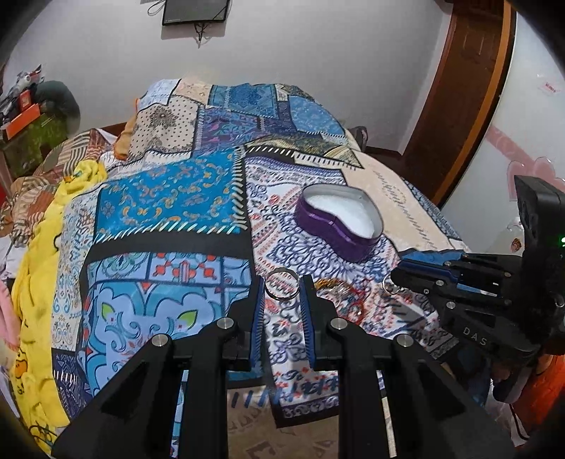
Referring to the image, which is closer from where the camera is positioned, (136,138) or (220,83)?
(136,138)

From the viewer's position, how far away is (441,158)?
1.49 m

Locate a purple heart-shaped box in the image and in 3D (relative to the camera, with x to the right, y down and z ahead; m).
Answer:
(338, 220), at (0.056, -0.007, 0.212)

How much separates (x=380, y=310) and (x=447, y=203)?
1.27 metres

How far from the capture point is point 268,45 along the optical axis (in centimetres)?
106.2

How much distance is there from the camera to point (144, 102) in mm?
502

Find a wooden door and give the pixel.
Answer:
(459, 88)

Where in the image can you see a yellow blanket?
(38,265)

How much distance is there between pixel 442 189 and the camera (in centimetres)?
103.7

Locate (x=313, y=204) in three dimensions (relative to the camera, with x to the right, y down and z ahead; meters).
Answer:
(0.034, -0.025, 0.239)

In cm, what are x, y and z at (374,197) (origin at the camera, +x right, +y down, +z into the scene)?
(15.5, -5.2, 34.3)

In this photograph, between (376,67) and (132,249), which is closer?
(132,249)

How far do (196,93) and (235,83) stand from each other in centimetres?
80.1

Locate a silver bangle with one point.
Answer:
(282, 288)

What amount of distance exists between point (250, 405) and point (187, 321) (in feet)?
0.27

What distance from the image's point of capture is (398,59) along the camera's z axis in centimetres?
124.8

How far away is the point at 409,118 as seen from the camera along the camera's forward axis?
69.34 inches

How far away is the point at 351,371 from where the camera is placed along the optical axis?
54 millimetres

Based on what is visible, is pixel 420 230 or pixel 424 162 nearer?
pixel 420 230

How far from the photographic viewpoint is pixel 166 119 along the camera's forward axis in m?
0.50

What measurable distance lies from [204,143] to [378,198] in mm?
433
